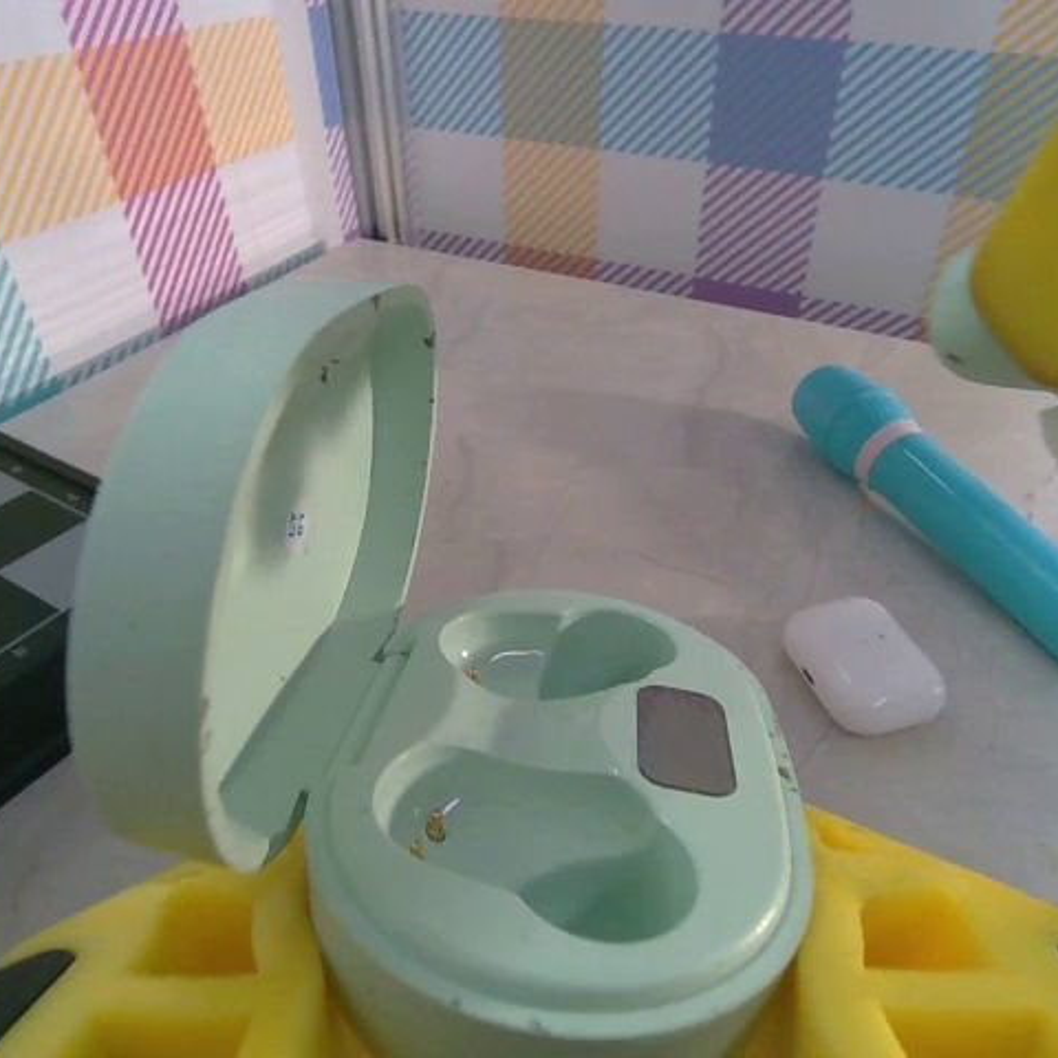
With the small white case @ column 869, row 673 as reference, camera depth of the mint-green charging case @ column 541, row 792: closer.
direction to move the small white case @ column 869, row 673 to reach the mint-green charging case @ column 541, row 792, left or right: left
